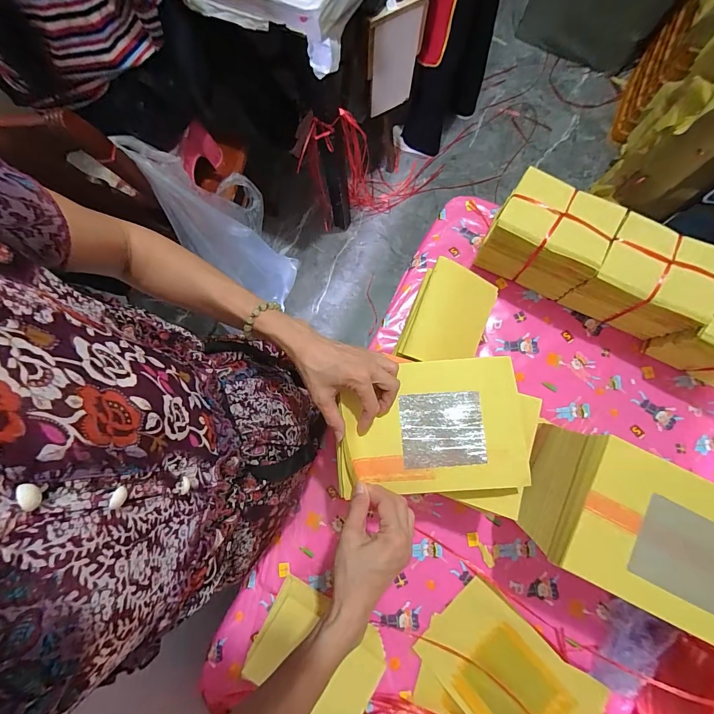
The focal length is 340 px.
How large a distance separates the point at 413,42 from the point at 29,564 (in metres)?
1.386

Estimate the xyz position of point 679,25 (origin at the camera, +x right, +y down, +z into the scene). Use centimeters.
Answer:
(118.1, -121.5, 124.9)

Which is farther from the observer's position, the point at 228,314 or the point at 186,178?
the point at 186,178

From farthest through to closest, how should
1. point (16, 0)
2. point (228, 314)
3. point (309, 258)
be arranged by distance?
1. point (309, 258)
2. point (16, 0)
3. point (228, 314)

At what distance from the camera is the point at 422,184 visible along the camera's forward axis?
1.506 m

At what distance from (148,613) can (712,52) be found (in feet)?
5.753

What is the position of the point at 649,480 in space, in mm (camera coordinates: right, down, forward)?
(335, 141, 392)

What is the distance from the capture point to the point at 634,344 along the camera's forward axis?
60.5 centimetres

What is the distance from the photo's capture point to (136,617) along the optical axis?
206 mm

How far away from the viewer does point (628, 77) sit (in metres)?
1.459

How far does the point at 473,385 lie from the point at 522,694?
475mm

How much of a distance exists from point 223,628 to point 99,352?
1.778 feet

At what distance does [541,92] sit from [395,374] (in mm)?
1811

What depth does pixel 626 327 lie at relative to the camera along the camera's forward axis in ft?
1.951

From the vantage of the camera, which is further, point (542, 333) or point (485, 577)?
point (542, 333)

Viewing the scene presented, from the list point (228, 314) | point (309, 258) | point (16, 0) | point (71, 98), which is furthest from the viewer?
point (309, 258)

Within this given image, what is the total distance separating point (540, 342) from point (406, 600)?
490 millimetres

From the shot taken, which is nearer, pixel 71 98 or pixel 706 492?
pixel 706 492

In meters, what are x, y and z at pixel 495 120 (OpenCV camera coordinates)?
(0.614, -1.050, 1.515)

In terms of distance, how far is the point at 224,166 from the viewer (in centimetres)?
111.9

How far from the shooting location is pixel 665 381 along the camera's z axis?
1.947 ft

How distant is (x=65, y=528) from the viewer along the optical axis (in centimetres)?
17.4

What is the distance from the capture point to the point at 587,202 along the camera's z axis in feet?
1.724
